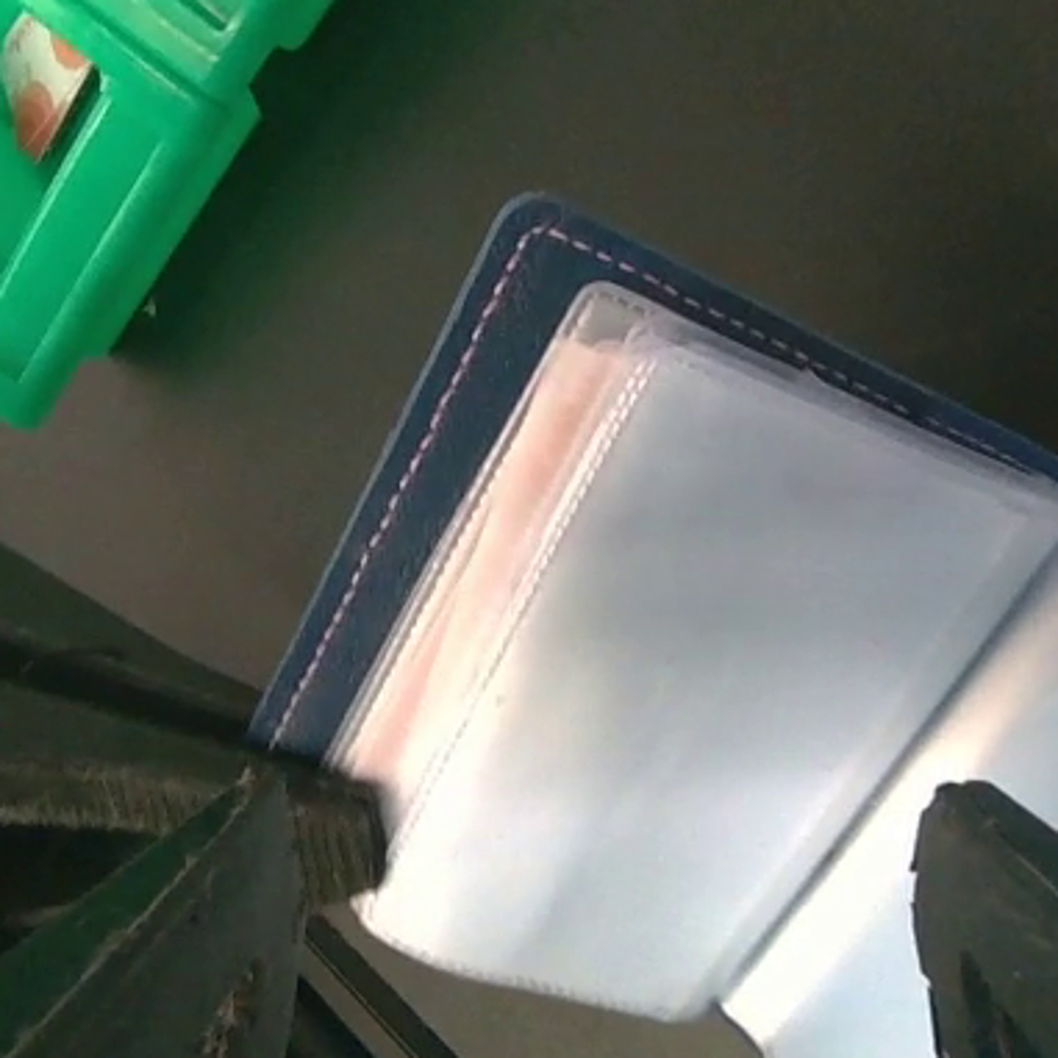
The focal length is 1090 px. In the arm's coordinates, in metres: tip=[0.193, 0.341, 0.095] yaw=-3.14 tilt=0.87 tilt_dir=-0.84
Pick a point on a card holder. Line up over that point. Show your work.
Card holder: pixel (684, 584)
Going straight down, the gripper lands at: (879, 776)
Gap right in the image ≈ -0.010 m
Gap up in the image ≈ 0.024 m
Image right, in the arm's axes = (cos(yaw), sin(yaw)) = (cos(-3.14), sin(-3.14)) = (-1.000, -0.002)
Image up, in the arm's axes = (-sin(yaw), cos(yaw)) = (0.002, -1.000)
Move = gap right * image right + gap up * image up = -0.010 * (-1.000, -0.002) + 0.024 * (0.002, -1.000) = (0.010, -0.024) m
New position = tip + move = (0.193, 0.341) + (0.010, -0.024) = (0.203, 0.317) m
Distance to move = sqrt(0.010^2 + (-0.024)^2) = 0.026 m
Lined up already (within 0.02 m)? 0.026 >= 0.02, so no
